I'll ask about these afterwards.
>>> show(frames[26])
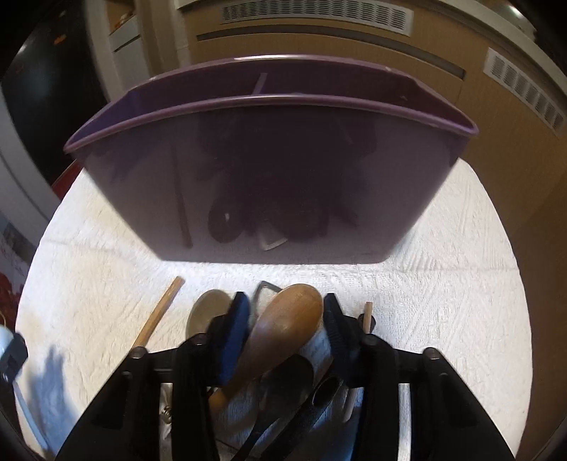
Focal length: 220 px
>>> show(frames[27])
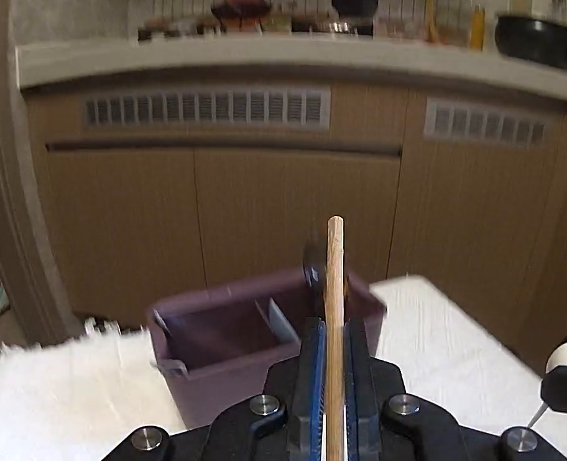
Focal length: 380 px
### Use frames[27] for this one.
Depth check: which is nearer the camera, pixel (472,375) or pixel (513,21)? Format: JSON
{"value": "pixel (472,375)"}

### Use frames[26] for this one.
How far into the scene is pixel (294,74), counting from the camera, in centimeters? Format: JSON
{"value_cm": 10.1}

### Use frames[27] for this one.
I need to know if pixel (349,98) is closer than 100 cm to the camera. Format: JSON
{"value": true}

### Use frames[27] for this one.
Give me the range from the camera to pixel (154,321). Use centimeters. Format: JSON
{"value_cm": 30.1}

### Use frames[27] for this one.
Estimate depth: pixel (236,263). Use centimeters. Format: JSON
{"value_cm": 92.2}

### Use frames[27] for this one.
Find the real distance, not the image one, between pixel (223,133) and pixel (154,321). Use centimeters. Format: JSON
{"value_cm": 55.7}

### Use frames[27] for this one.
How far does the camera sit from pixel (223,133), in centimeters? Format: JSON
{"value_cm": 78.4}

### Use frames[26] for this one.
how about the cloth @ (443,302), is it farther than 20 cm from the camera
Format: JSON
{"value": false}

